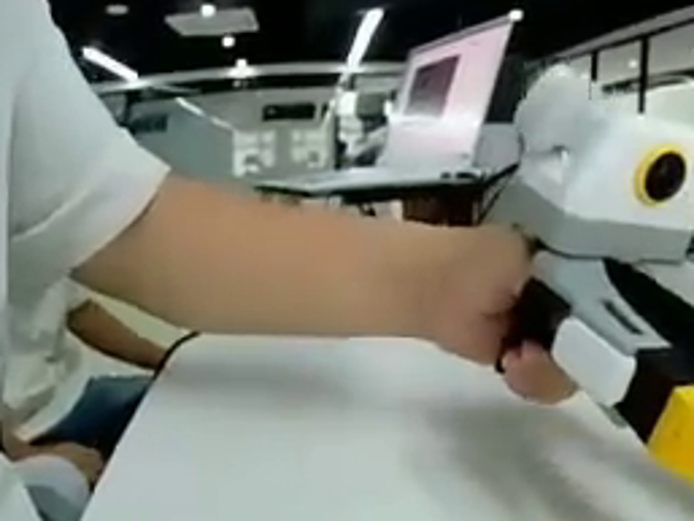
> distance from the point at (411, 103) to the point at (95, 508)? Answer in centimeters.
About 88.0 centimeters apart.
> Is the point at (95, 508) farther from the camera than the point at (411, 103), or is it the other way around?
The farther one is the point at (411, 103).
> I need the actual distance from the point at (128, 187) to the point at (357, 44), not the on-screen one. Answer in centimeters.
approx 515.1 centimeters
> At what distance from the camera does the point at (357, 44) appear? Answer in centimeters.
The camera is 510.5 centimeters from the point at (357, 44).
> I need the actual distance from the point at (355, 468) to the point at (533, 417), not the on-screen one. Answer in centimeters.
That's roughly 10.8 centimeters.
